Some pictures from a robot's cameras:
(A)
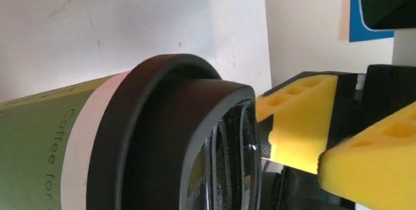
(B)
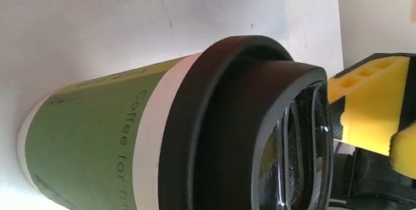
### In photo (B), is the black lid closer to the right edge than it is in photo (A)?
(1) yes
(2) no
1

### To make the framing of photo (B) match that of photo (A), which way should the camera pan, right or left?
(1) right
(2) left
1

